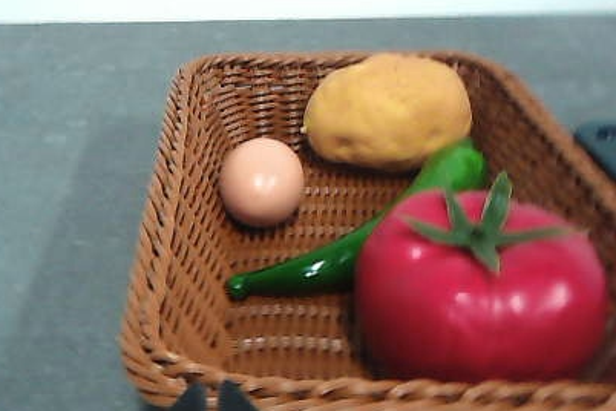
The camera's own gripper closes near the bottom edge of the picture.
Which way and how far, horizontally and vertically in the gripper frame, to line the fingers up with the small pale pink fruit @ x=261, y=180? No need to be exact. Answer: right by 2cm, down by 2cm
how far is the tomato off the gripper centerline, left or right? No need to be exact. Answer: right by 8cm
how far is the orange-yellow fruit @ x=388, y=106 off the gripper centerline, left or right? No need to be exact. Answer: right by 9cm
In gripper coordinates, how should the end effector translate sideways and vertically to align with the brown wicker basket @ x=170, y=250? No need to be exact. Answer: left by 2cm, down by 3cm
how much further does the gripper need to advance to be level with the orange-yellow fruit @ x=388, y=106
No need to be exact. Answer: 27cm
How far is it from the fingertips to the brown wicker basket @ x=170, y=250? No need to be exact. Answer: 14cm
